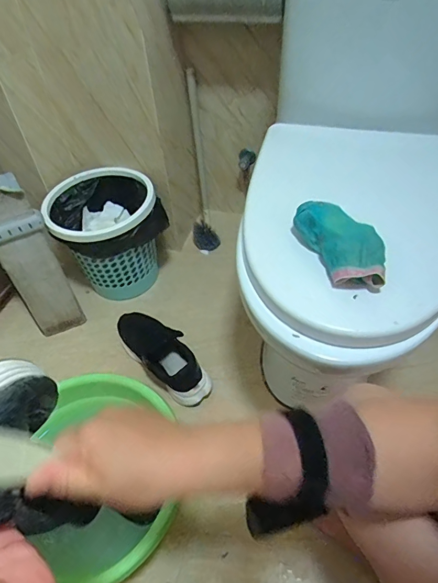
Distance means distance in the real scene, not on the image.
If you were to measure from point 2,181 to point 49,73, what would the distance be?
0.272 metres

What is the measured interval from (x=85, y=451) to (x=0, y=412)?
10.5 centimetres

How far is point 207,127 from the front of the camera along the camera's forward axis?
108.9cm

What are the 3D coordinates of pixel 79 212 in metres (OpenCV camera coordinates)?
(-0.361, -0.204, 1.033)

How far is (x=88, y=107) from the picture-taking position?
0.923 m

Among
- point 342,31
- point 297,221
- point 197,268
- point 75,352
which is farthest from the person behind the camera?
point 197,268

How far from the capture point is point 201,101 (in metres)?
1.041

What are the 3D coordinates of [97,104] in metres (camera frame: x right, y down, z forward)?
(-0.279, -0.428, 0.913)

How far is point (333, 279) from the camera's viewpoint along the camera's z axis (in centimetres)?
53.7

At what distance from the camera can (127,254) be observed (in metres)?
0.973

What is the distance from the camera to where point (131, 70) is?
0.835 metres

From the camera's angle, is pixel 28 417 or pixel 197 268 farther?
pixel 197 268

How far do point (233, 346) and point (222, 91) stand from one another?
0.645 m

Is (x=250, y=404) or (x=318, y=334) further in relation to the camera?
(x=250, y=404)

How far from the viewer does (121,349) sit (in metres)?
1.004

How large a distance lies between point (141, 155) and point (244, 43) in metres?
0.342

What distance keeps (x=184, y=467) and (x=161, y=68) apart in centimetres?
84.9

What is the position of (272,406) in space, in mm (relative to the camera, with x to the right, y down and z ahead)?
(116, 251, 869)

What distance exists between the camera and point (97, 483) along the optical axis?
30.0cm

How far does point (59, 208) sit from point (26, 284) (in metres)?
0.204

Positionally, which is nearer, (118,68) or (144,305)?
(118,68)

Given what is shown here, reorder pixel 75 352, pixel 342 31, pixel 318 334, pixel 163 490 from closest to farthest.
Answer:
pixel 163 490
pixel 318 334
pixel 342 31
pixel 75 352

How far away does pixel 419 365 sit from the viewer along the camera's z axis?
3.144 ft
